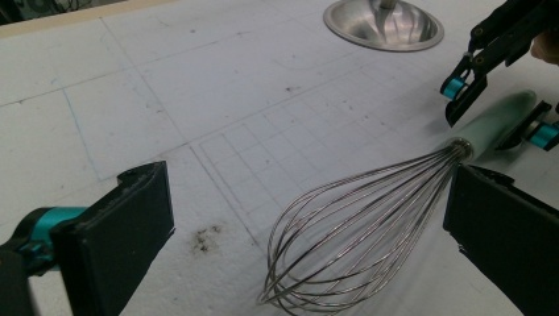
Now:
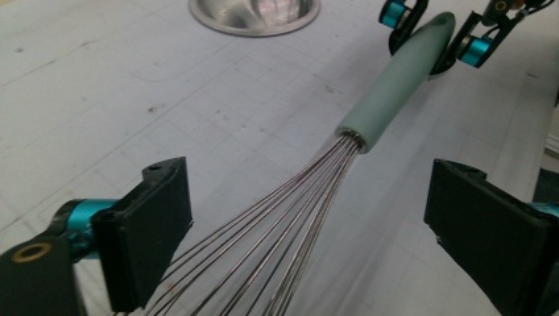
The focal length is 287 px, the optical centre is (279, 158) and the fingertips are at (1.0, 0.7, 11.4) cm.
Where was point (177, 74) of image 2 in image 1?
[311, 67]
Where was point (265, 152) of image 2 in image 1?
[385, 140]
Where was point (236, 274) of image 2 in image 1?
[353, 227]
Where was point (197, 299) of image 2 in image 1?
[317, 236]
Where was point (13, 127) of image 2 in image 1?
[185, 81]
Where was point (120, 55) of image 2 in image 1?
[266, 46]
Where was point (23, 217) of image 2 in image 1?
[189, 144]
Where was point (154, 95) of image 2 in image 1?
[292, 79]
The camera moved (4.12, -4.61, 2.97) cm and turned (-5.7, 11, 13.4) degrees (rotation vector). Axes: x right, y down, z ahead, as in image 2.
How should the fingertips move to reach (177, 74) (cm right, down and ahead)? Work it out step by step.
Same point in image 1: (311, 67)
Lens distortion: small
With the camera's turn undone = (311, 67) rotated by (5.7, -11, -13.4) degrees = (230, 35)
Shift in x = 230 - 177 = 53 px
Pixels from centre = 230 - 279 = -49 px
Depth = (focal length * move right - pixels from centre * move ahead) / shift = (287 * 4.12 - (-49) * 2.97) / 53 = (1182.44 - (-145.53)) / 53 = 1327.97 / 53 = 25.1 cm
Right of the camera = (x - centre x) * depth / focal length = (177 - 279) * 25.1 / 287 = -8.9 cm
Down from the camera = (y - centre y) * depth / focal length = (74 - 158) * 25.1 / 287 = -7.3 cm
From the fingertips = (right, down, depth) - fingertips = (-8.9, -7.3, 25.1) - (1.0, 0.7, 11.4) = (-9.9, -8.0, 13.7) cm
Between the fingers? no
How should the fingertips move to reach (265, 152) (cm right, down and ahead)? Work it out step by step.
Same point in image 1: (385, 140)
Lens distortion: small
With the camera's turn undone = (385, 140) rotated by (5.7, -11, -13.4) degrees = (317, 96)
Shift in y = 96 - 152 = -56 px
Pixels from centre = 96 - 158 = -62 px
Depth = (focal length * move down - pixels from centre * move ahead) / shift = (287 * (-4.61) - (-62) * 2.97) / (-56) = (-1323.07 - (-184.14)) / (-56) = -1138.93 / (-56) = 20.3 cm
Right of the camera = (x - centre x) * depth / focal length = (265 - 279) * 20.3 / 287 = -1.0 cm
Down from the camera = (y - centre y) * depth / focal length = (152 - 158) * 20.3 / 287 = -0.4 cm
From the fingertips = (right, down, depth) - fingertips = (-1.0, -0.4, 20.3) - (1.0, 0.7, 11.4) = (-2.0, -1.1, 8.9) cm
Between the fingers? no
